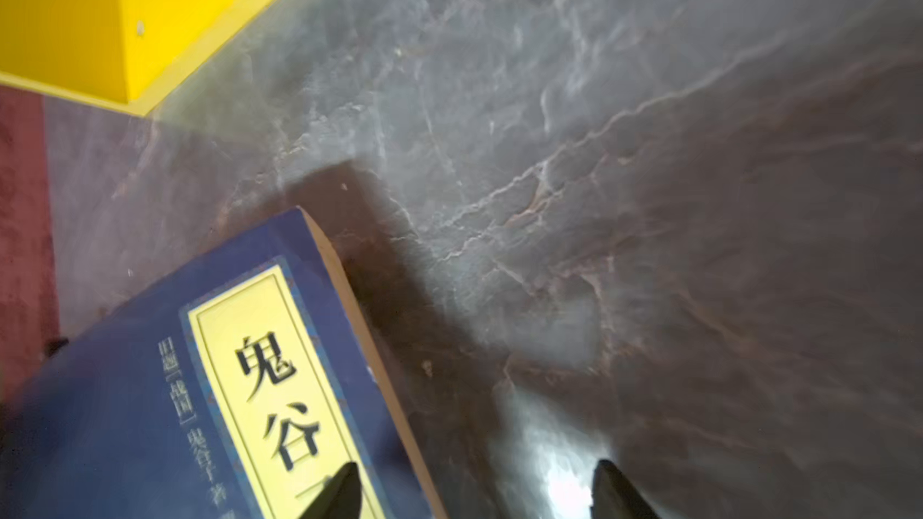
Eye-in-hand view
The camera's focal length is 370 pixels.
Moving rightward in the image from the navy book at (123, 439), is the gripper heading away from or toward the yellow label at (293, 411)?
1: toward
2: away from
1
Moving the center of a region of interest from the yellow label at (293, 411) over to the navy book at (123, 439), is the horizontal move to the right or left?
1: left
2: right
1
